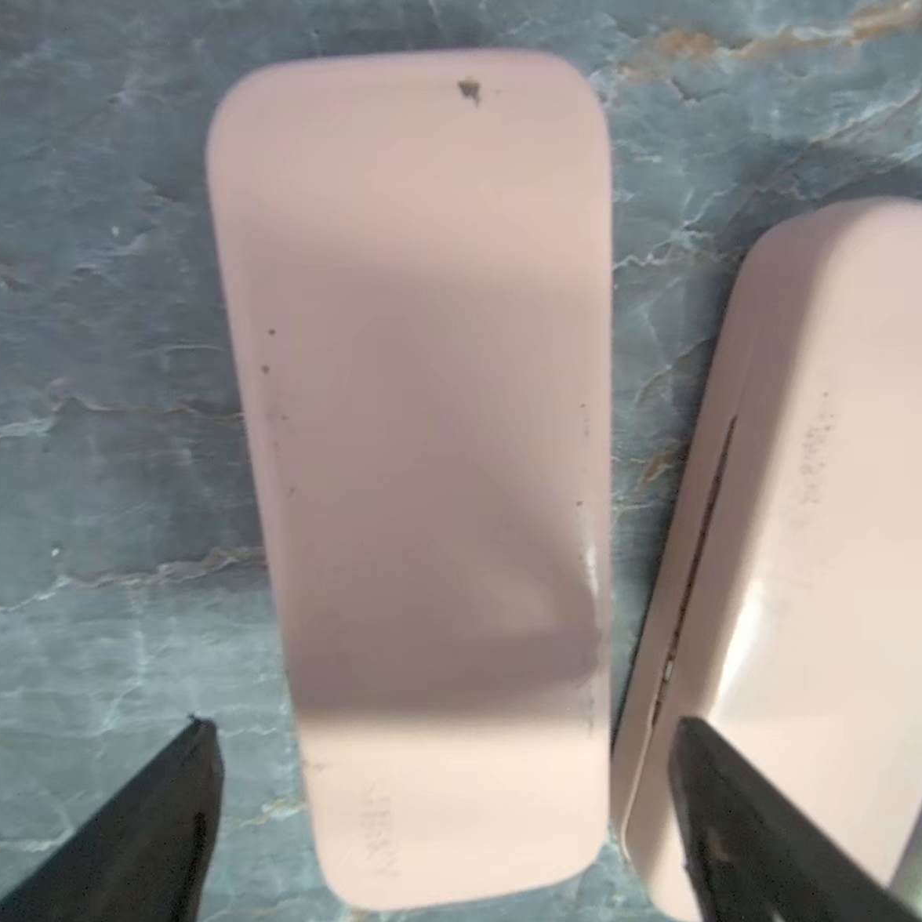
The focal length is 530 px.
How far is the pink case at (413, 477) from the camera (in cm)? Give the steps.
Real span: about 6.4 cm
Edges: (258, 496), (609, 454)
Span in the image = sqrt((609 - 258)^2 + (496 - 454)^2) = 354 px
Distance from the camera = focal length * real span / span in the image = 530 * 6.4 / 354 = 9.6 cm
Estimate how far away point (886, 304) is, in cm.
10.0
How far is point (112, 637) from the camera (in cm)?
13.1
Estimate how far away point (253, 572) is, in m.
0.131
